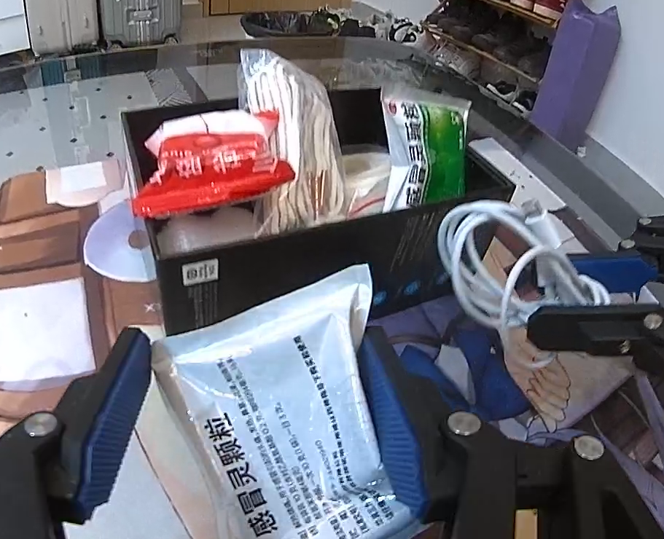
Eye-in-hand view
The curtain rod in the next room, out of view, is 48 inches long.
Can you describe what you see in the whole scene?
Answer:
Your gripper's jaws are around a white packet with black Chinese text, in front of an open black box holding a red packet, a green and white packet and a clear plastic bag. The box sits on a table with a printed mat, and a coiled white cable is to its right. In the background there are suitcases and a rack of shoes.
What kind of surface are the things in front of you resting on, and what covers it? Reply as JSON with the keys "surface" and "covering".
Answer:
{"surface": "table", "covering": "mat with a colorful printed illustration"}
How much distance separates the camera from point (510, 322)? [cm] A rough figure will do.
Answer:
16
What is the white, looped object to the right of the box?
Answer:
A coiled white cable
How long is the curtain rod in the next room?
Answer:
48 inches
